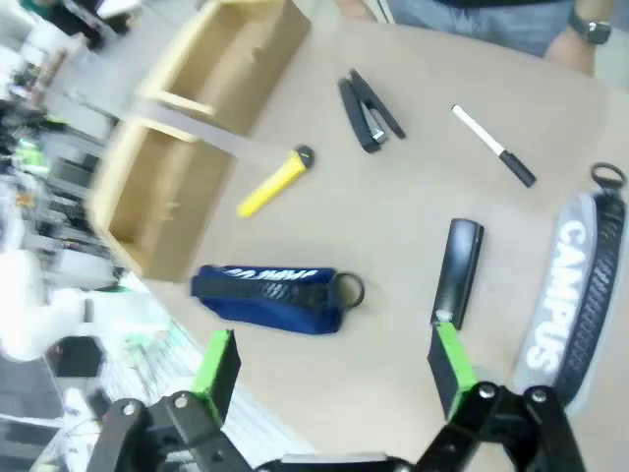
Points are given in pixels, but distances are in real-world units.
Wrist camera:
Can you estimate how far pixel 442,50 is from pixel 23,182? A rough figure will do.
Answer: around 266 cm
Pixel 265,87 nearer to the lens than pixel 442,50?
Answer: no
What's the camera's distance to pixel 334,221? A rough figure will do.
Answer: around 46 cm
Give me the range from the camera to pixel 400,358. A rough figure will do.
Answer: around 38 cm
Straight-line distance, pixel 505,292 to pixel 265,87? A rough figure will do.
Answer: around 47 cm
